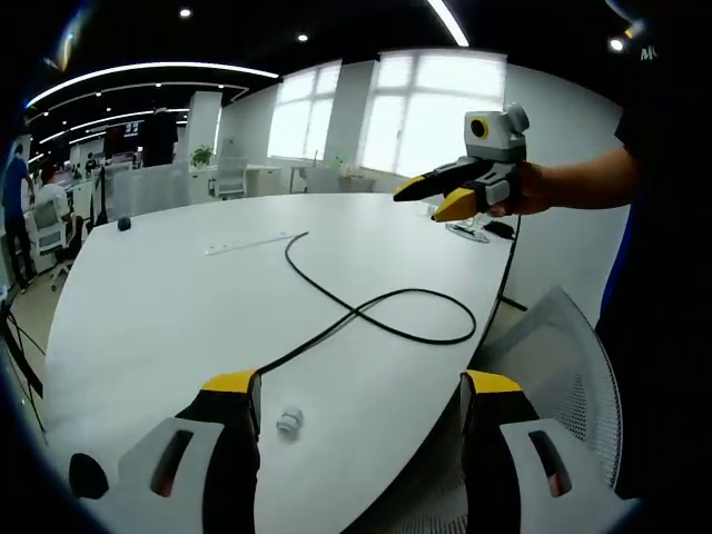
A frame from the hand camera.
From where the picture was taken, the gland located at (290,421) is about 204 mm away.
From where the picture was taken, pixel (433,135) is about 2250 mm away.
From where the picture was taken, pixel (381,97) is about 2491 mm away.
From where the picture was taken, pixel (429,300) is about 487 mm away.
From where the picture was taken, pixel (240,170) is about 2995 mm away.
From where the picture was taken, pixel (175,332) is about 264 mm away.
